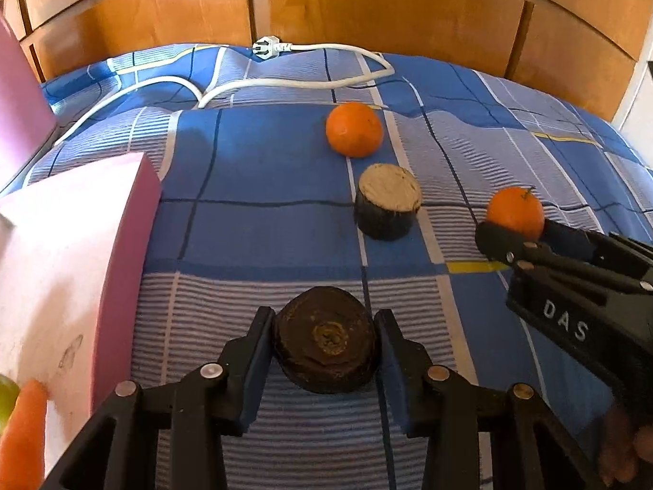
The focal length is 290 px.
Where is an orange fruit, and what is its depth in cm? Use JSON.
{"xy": [353, 126], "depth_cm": 17.5}
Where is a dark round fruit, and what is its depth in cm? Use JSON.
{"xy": [324, 334], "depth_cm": 9.9}
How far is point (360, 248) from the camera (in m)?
0.149
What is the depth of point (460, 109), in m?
0.244
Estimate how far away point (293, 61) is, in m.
0.270
